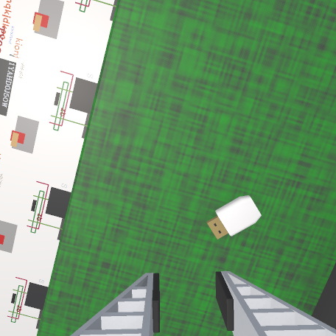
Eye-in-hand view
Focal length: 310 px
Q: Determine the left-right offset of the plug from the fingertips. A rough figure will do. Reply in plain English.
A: Around 4 cm to the right.
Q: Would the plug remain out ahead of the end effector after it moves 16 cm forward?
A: No
